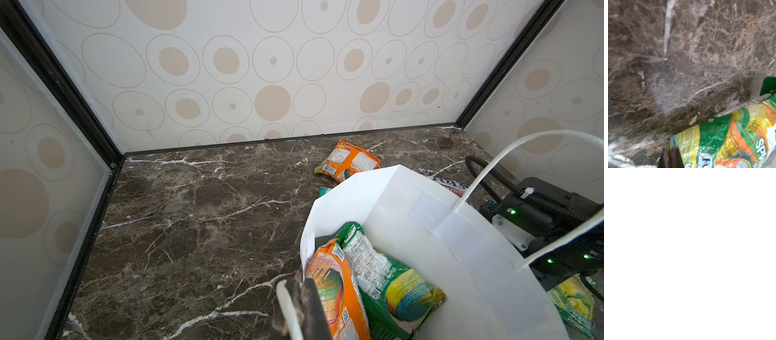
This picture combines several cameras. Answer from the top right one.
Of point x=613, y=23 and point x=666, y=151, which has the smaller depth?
Point x=613, y=23
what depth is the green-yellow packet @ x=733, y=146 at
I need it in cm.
10.5 cm
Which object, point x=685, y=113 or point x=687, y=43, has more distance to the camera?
Point x=685, y=113
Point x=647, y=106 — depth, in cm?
8.8 cm
